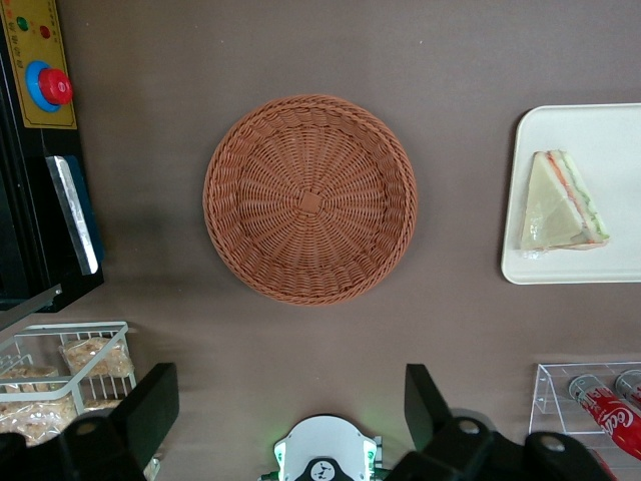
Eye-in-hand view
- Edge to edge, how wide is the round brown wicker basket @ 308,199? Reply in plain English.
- 29 centimetres, roughly.
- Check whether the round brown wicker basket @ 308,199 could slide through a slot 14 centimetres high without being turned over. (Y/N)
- Y
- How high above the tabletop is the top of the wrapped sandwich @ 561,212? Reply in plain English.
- It reaches 11 centimetres.
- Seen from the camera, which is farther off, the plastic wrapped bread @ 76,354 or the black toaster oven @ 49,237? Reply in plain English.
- The plastic wrapped bread, by depth.
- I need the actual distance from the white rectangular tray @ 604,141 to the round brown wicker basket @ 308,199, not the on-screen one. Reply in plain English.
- It comes to 43 centimetres.
